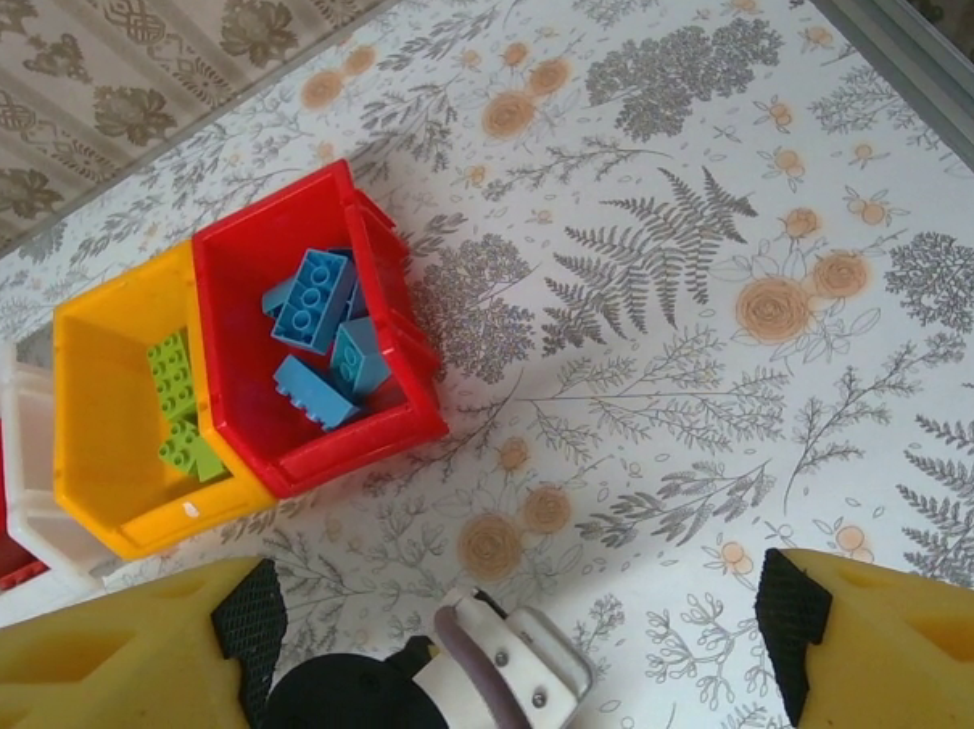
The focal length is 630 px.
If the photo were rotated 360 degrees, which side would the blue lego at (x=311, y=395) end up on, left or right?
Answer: Left
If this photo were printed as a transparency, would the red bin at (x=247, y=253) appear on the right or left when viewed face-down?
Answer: Right
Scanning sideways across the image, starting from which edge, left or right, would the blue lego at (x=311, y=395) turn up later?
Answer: Right
